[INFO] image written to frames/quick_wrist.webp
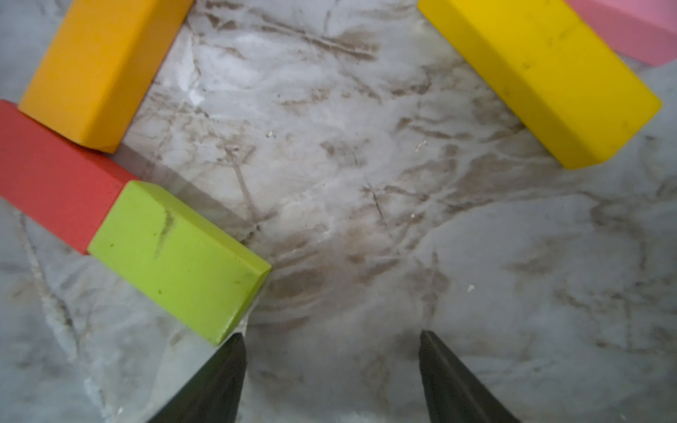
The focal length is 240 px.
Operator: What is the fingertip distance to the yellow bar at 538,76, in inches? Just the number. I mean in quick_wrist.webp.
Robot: 4.8
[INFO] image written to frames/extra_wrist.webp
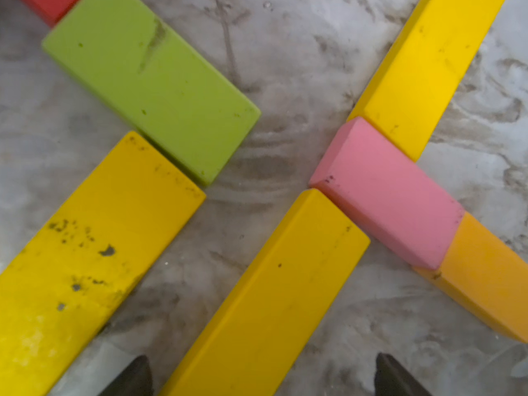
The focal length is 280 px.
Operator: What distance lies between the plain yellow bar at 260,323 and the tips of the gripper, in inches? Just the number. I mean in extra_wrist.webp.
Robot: 0.6
